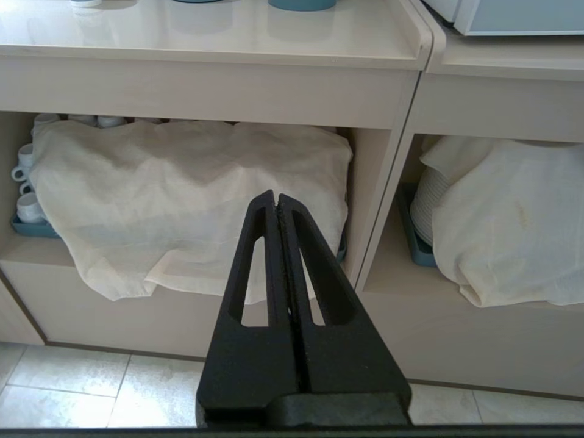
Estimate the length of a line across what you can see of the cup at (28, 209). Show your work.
Actual span ≈ 7.4 cm
Opposite edges: (22, 195), (34, 223)
Span in pixels = √((34 - 22)² + (223 - 195)²) = 30 px
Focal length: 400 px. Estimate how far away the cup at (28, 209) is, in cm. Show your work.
Depth = focal length · actual span / span in pixels = 400 · 7.4 / 30 = 98.7 cm
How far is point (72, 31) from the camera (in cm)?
59.4
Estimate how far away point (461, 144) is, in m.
0.753
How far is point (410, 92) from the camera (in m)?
0.542
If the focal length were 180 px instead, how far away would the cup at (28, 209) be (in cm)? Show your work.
Depth = focal length · actual span / span in pixels = 180 · 7.4 / 30 = 44.4 cm
